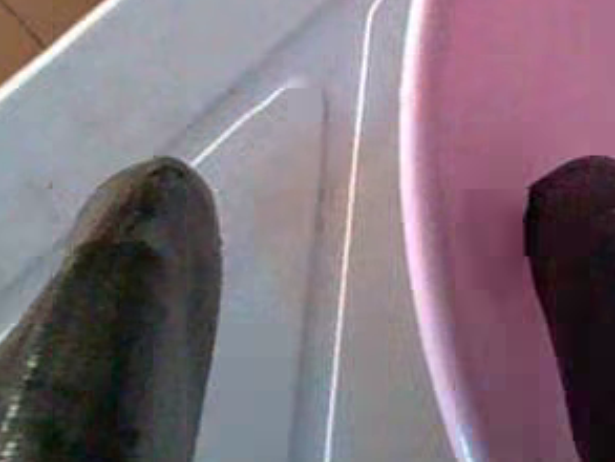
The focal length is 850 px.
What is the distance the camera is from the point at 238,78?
134mm

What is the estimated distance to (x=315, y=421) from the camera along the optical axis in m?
0.121

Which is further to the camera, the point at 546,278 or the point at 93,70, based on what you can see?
the point at 93,70

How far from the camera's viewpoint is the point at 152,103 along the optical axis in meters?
0.131

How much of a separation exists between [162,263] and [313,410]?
0.053m

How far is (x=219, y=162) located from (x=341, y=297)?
0.029 m

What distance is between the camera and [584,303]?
0.079 m

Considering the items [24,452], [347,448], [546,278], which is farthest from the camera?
[347,448]

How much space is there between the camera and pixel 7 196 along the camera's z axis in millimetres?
126

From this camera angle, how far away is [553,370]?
9.3 centimetres

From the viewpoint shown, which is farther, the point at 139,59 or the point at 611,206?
the point at 139,59

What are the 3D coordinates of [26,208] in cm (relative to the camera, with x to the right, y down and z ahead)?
(-4.1, -0.3, 12.5)

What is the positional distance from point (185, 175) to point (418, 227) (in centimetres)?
3.6

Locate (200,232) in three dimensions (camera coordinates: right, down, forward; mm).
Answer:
(-13, 0, 105)

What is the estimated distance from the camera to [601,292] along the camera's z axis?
0.076 m

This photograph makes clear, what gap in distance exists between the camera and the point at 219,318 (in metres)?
0.129

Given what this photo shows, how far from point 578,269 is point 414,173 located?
0.018 metres

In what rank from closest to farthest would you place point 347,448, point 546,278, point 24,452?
point 24,452, point 546,278, point 347,448

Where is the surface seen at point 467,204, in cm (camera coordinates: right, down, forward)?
(1.7, -0.3, 9.2)

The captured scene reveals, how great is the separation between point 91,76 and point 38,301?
68 millimetres

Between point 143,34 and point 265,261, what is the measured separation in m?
0.041

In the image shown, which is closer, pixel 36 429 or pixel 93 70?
pixel 36 429

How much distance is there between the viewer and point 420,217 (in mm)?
85
